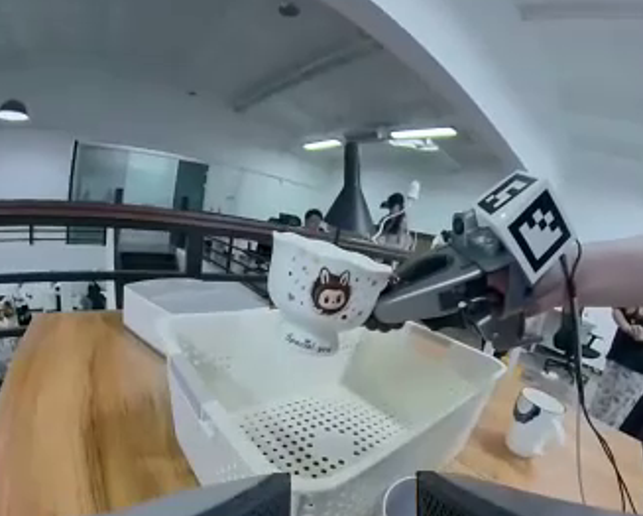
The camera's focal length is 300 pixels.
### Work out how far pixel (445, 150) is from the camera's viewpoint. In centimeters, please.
496.7

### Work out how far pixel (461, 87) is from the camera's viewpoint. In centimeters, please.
177.9

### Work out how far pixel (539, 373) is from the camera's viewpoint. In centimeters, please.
282.5

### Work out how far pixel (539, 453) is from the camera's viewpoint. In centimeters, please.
30.7

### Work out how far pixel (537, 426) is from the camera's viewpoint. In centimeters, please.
31.2

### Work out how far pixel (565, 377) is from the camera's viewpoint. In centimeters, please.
286.0

